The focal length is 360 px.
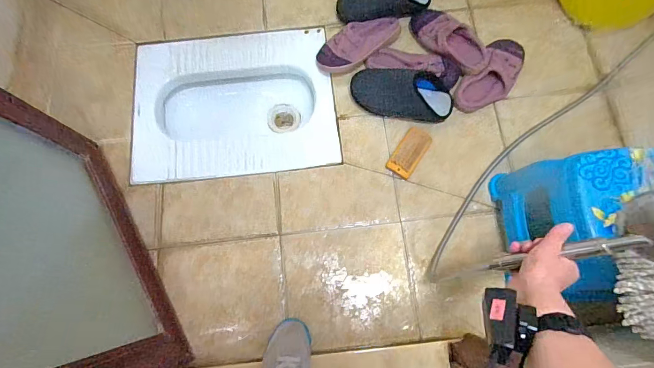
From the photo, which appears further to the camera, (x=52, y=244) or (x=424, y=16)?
(x=424, y=16)

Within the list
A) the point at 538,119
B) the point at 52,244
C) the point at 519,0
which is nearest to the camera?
the point at 52,244

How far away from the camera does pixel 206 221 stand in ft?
2.87

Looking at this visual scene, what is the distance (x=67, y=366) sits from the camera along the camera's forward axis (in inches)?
18.98

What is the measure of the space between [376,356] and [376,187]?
0.39m

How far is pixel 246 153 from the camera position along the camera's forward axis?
0.93m

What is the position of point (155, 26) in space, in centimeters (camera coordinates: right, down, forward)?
(-47.6, -43.6, 99.4)

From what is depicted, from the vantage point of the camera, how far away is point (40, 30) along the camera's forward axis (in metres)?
0.95

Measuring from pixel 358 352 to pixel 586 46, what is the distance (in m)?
1.02

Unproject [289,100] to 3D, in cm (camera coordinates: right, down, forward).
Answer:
(-11.7, -25.7, 111.0)

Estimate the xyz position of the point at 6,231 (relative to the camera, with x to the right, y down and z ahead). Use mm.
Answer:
(-421, 63, 473)

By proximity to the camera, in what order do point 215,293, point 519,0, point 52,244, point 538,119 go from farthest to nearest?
point 519,0, point 538,119, point 215,293, point 52,244

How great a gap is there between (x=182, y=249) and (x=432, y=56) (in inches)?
31.21

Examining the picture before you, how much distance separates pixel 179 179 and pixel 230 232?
0.19 m

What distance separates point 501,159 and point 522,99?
6.77 inches

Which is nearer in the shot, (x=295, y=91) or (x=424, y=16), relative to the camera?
(x=424, y=16)

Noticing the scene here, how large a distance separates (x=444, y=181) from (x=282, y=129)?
0.50 m

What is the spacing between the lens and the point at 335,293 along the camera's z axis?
84.0 centimetres

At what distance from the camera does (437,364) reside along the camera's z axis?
2.546ft

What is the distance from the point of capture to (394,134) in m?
0.94

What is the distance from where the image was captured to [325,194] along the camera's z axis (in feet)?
2.98

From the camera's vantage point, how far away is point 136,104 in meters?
0.94
